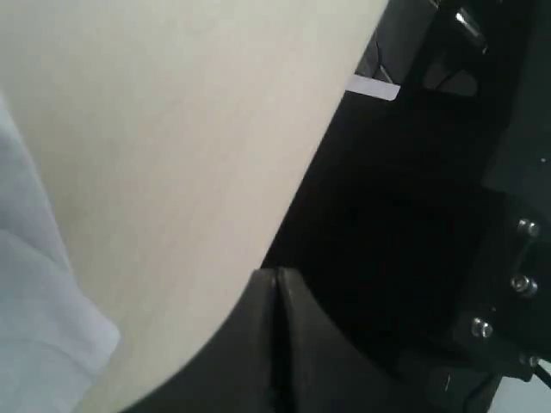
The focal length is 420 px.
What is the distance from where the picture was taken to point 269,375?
0.226 ft

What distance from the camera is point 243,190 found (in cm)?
17.9

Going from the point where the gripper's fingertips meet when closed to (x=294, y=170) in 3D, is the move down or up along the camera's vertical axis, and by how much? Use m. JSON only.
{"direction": "up", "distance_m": 0.039}

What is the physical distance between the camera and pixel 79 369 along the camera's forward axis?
0.525 feet

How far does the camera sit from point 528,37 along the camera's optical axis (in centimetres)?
27.3

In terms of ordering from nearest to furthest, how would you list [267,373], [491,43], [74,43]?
[267,373] < [74,43] < [491,43]

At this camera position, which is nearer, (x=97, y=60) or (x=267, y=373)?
(x=267, y=373)

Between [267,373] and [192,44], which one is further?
[192,44]

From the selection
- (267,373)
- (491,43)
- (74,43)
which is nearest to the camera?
(267,373)

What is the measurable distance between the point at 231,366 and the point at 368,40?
16.4cm

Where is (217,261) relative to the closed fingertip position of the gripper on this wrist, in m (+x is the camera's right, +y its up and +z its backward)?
(-0.026, 0.000, -0.059)

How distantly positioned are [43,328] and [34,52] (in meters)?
0.09

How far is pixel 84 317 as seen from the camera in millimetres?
158

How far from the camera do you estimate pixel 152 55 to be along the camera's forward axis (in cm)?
15.7

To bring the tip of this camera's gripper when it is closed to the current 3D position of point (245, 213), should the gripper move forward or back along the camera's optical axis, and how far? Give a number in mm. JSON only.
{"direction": "forward", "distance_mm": 61}

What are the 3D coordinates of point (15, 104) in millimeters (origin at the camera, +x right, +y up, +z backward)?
(-84, 27, -139)

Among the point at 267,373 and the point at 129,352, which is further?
the point at 129,352

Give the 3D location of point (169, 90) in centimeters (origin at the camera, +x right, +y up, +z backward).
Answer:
(-4.0, 3.6, -16.1)

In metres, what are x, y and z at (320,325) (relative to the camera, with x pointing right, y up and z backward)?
(0.009, -0.028, -0.086)

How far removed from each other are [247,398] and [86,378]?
129mm

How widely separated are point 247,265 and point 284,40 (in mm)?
97

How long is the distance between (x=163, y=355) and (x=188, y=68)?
116mm

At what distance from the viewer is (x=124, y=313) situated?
16.6 centimetres

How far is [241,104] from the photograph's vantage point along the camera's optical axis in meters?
0.17

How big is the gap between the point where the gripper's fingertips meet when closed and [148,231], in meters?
0.07

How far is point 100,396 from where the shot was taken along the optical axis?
6.55 inches
